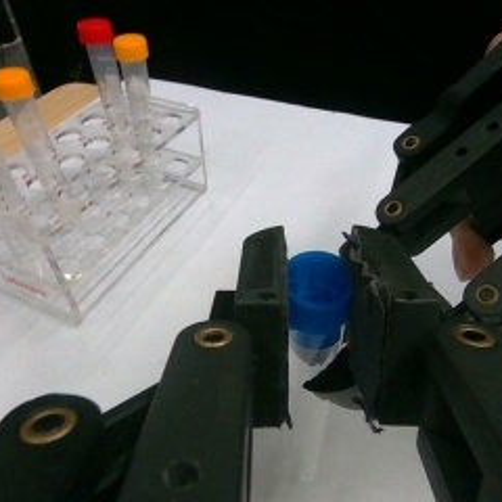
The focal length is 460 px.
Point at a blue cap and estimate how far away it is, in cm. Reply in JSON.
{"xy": [318, 272], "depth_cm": 9.4}
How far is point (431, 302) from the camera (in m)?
0.07
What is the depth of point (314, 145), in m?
0.43
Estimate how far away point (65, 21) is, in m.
1.27
